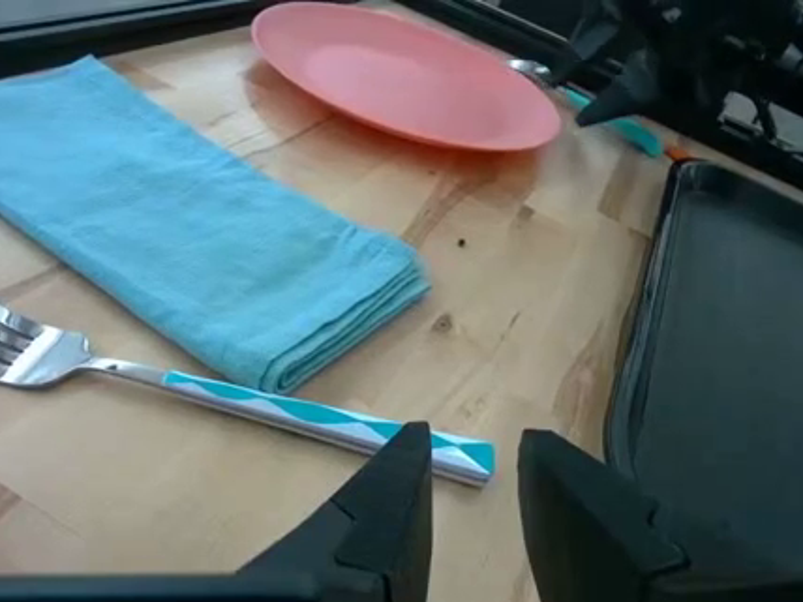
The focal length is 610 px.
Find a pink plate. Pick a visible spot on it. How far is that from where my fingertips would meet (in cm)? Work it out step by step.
Where the fingertips would meet: pixel (477, 450), depth ≈ 11.0 cm
Pink plate: pixel (398, 74), depth ≈ 38.8 cm
Forward = object depth − fingertip depth = 38.8 − 11.0 = 27.8 cm
Right of the fingertips ≈ -2.4 cm
Down from the fingertips ≈ -19.2 cm
Total distance = √(forward² + right² + down²) = √(27.8² + (-2.4)² + (-19.2)²) = 33.9 cm
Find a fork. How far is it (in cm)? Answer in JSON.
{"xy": [14, 349], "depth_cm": 18.1}
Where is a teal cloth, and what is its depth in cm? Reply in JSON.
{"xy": [259, 280], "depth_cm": 22.8}
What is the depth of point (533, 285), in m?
0.272
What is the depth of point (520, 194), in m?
0.323
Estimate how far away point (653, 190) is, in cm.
37.0
